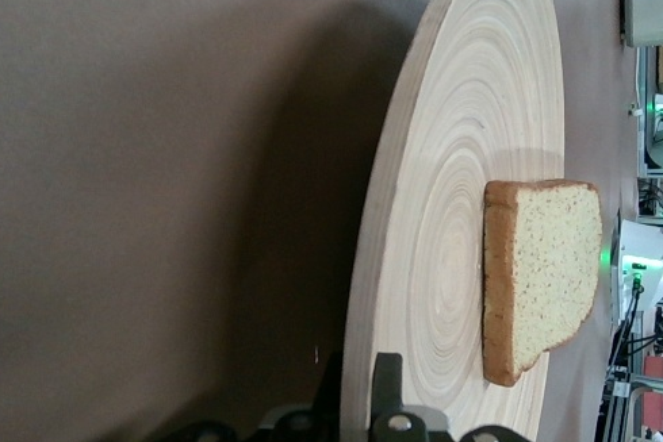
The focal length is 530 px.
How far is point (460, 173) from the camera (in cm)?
25.0
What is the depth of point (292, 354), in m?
0.173
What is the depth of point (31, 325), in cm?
10.2
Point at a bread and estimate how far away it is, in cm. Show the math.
Position in the image: (541, 226)
Opposite edges: (542, 181), (542, 352)
Size in pixels = 352 − 181 = 171 px
Actual size ≈ 10.3 cm
Distance from the camera = focal length × actual size ÷ size in pixels = 530 × 10.3 ÷ 171 = 31.9 cm
